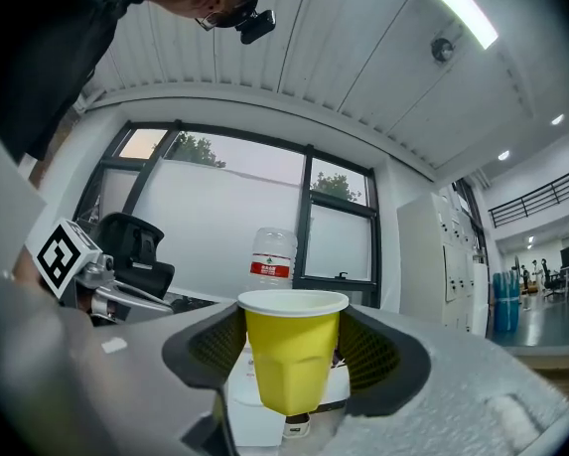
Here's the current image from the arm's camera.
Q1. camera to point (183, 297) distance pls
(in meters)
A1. 1.07 m

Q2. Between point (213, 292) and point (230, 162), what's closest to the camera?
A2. point (213, 292)

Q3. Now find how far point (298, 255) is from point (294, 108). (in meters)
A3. 1.46 m

